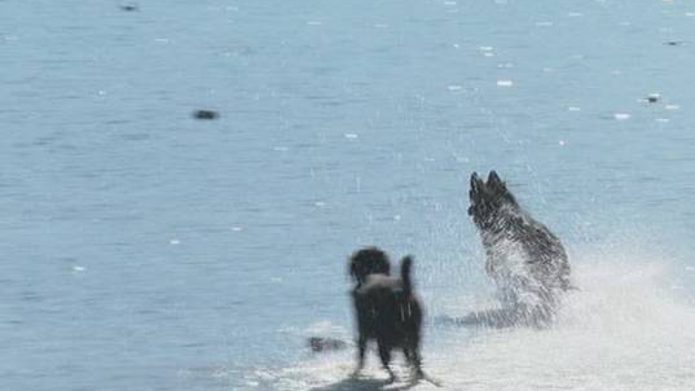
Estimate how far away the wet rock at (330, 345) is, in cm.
1990.6
